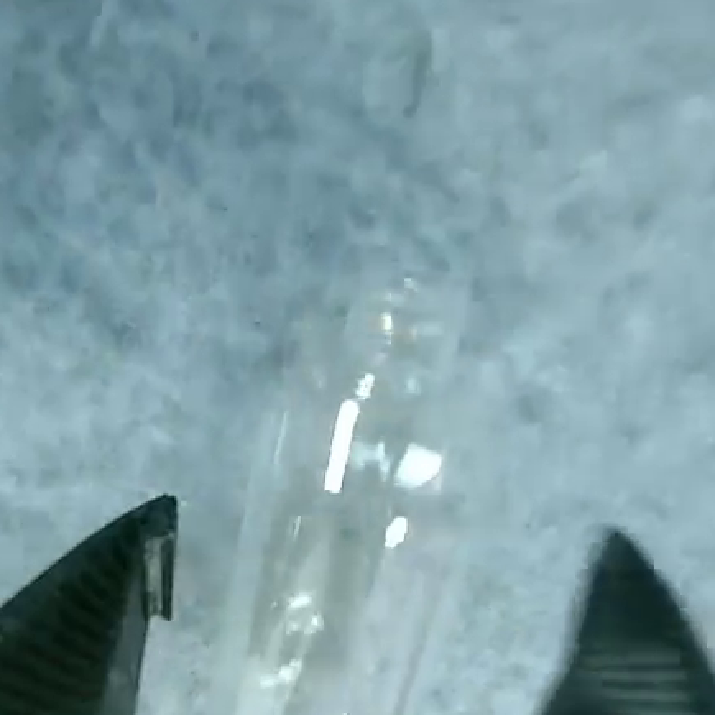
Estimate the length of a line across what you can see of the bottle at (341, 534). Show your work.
Real size: about 4.8 cm
Edge pixels: (245, 515), (456, 558)
Apparent size = sqrt((456 - 245)^2 + (558 - 515)^2) = 215 px
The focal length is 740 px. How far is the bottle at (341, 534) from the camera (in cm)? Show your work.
Depth = focal length * real size / apparent size = 740 * 4.8 / 215 = 16.5 cm
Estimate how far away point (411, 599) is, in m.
0.170
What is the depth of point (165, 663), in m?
0.183
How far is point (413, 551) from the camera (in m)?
0.164
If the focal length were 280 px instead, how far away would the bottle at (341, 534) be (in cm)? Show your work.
Depth = focal length * real size / apparent size = 280 * 4.8 / 215 = 6.3 cm
